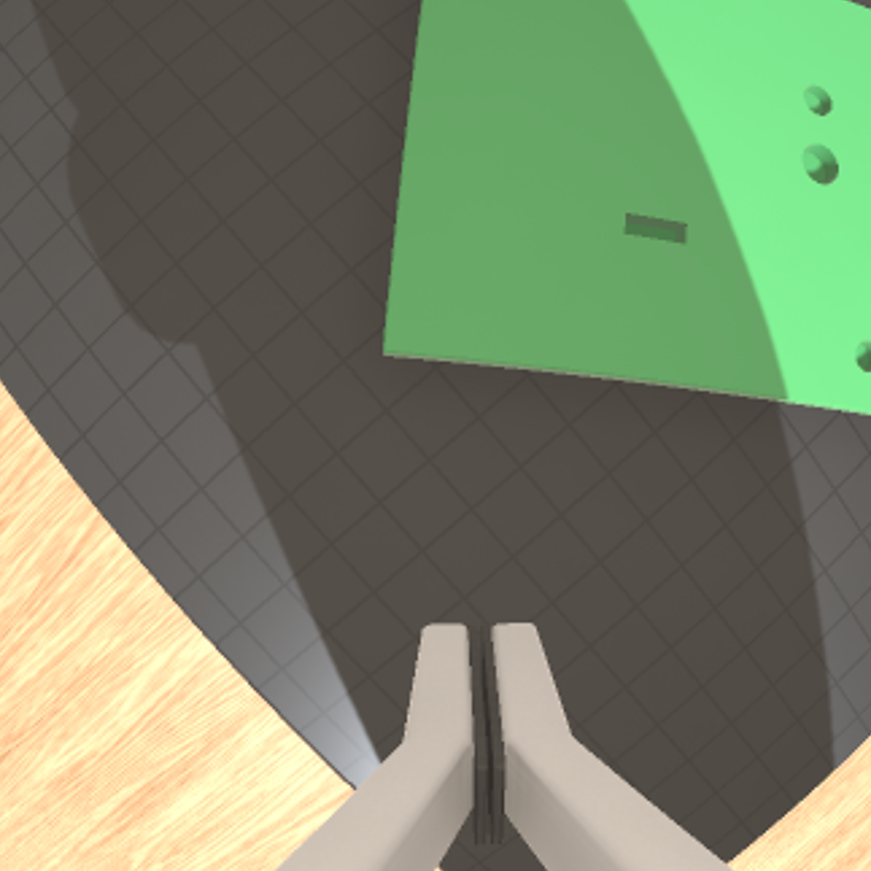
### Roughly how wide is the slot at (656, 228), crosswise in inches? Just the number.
0.2

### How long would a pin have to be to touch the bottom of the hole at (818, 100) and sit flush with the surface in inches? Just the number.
0.2

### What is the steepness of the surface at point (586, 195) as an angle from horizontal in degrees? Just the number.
0

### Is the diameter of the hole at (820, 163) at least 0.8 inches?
No

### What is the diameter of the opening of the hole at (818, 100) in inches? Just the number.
0.4

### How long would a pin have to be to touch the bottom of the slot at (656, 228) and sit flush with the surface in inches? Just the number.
0.3

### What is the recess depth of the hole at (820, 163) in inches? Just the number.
0.3

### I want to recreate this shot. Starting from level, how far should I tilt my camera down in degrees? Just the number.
88

